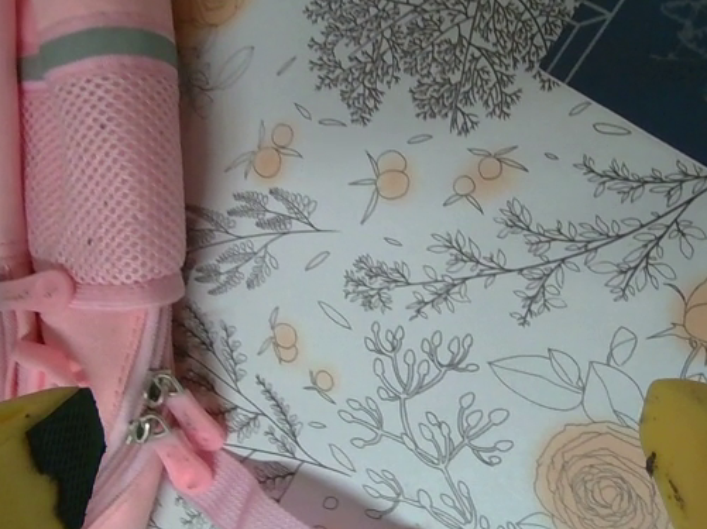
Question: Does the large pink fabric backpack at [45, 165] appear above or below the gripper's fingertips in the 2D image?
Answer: In the 2D image, the large pink fabric backpack at [45, 165] is above the gripper's fingertips.

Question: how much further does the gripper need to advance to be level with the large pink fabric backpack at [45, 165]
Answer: 4.1 in along the approach axis.

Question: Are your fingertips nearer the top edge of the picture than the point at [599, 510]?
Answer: Yes.

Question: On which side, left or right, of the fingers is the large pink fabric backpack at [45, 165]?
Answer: Hmm, left.

